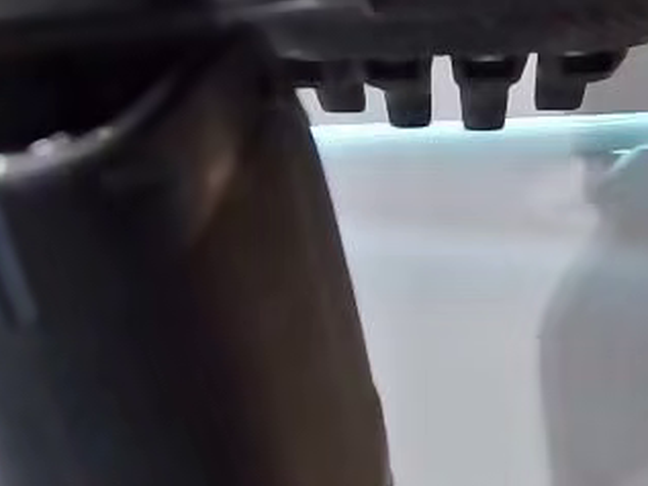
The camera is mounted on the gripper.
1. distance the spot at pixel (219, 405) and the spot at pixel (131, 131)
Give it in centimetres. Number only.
2.4
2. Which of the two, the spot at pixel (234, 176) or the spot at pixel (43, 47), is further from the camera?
spot at pixel (43, 47)
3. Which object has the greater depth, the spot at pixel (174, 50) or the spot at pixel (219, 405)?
spot at pixel (174, 50)
